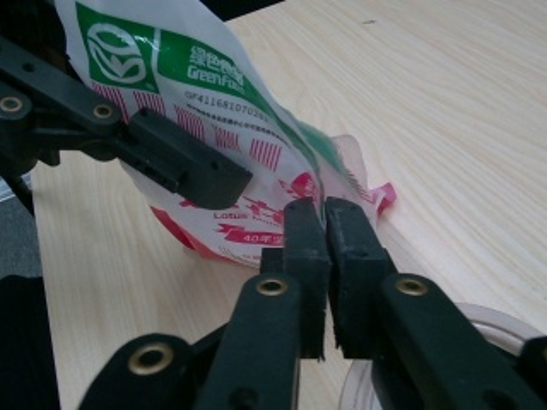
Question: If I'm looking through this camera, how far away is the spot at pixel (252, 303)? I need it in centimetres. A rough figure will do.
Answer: approx. 7 centimetres

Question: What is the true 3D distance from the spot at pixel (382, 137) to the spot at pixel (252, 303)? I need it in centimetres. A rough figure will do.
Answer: approx. 27 centimetres

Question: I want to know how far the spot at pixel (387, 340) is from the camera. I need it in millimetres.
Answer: approx. 71 millimetres

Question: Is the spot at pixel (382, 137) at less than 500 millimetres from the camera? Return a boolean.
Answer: true

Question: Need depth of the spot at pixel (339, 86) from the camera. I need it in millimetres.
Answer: approx. 352 millimetres

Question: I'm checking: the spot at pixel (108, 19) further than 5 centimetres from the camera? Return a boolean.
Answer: true

